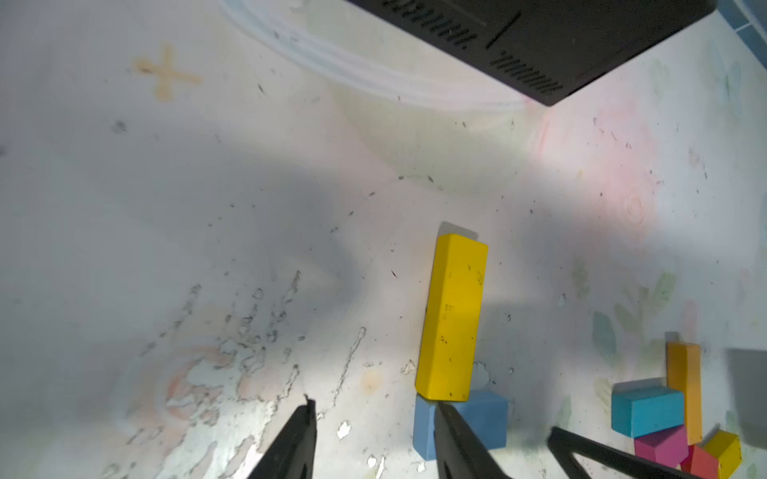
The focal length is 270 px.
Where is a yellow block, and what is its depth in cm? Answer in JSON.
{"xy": [448, 343], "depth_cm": 15.6}
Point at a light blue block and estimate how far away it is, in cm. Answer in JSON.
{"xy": [648, 410], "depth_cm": 23.4}
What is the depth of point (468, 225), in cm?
18.1
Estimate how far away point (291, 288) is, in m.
0.137
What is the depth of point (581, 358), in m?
0.223
